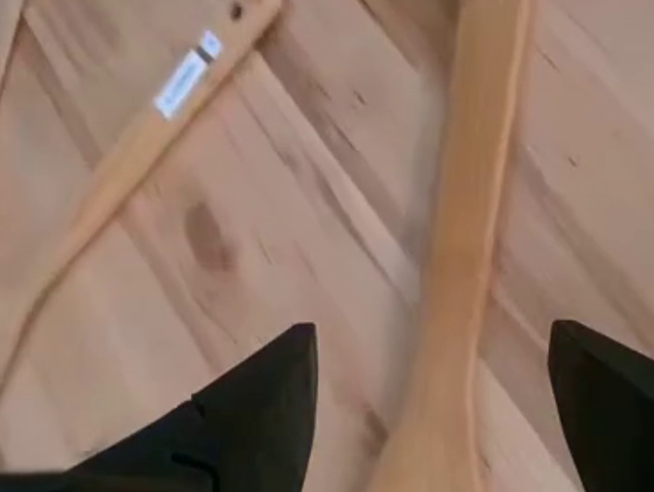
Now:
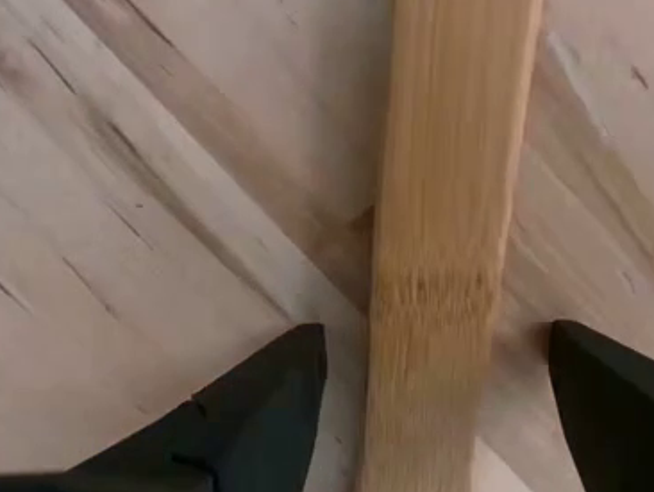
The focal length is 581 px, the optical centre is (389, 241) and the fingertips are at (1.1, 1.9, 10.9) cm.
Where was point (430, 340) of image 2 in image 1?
[451, 289]
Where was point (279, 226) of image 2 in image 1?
[389, 232]
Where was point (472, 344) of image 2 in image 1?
[470, 286]
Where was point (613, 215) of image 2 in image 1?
[561, 235]
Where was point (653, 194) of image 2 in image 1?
[582, 223]
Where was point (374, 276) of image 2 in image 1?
[430, 253]
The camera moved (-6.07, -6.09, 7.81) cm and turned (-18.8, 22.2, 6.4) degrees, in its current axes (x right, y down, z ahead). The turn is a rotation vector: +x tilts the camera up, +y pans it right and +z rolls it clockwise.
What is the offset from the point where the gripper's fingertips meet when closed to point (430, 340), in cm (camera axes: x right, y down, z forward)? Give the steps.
Match in image 1: (451, 289)
Lens distortion: small
Corrected for the turn = (451, 289) rotated by (18.8, -22.2, -6.4) degrees = (212, 97)
Parallax in y = 97 - 340 = -243 px
Pixels from centre = 97 - 241 = -144 px
Depth = (focal length * move down - pixels from centre * move ahead) / parallax = (581 * (-6.09) - (-144) * 7.81) / (-243) = (-3538.29 - (-1124.64)) / (-243) = -2413.65 / (-243) = 9.9 cm
Right of the camera = (x - centre x) * depth / focal length = (430 - 389) * 9.9 / 581 = 0.7 cm
Down from the camera = (y - centre y) * depth / focal length = (340 - 241) * 9.9 / 581 = 1.7 cm
From the fingertips = (right, down, depth) - fingertips = (0.7, 1.7, 9.9) - (1.1, 1.9, 10.9) = (-0.4, -0.2, -1.0) cm
Would closing now pinch that exact spot? yes
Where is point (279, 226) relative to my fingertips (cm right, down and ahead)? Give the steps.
Match in image 1: (389, 232)
Lens distortion: small
Corrected for the turn = (389, 232) rotated by (18.8, -22.2, -6.4) degrees = (129, 36)
Parallax in y = 36 - 226 = -190 px
Pixels from centre = 36 - 241 = -205 px
Depth = (focal length * move down - pixels from centre * move ahead) / parallax = (581 * (-6.09) - (-205) * 7.81) / (-190) = (-3538.29 - (-1601.05)) / (-190) = -1937.24 / (-190) = 10.2 cm
Right of the camera = (x - centre x) * depth / focal length = (279 - 389) * 10.2 / 581 = -1.9 cm
Down from the camera = (y - centre y) * depth / focal length = (226 - 241) * 10.2 / 581 = -0.3 cm
From the fingertips = (right, down, depth) - fingertips = (-1.9, -0.3, 10.2) - (1.1, 1.9, 10.9) = (-3.0, -2.2, -0.7) cm
Would closing now pinch that exact spot? no
